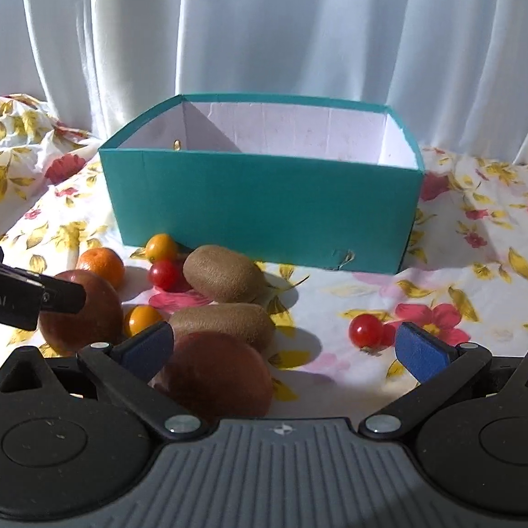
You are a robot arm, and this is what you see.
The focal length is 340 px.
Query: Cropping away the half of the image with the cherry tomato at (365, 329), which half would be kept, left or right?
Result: Left
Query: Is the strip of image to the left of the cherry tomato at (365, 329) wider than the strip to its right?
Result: Yes
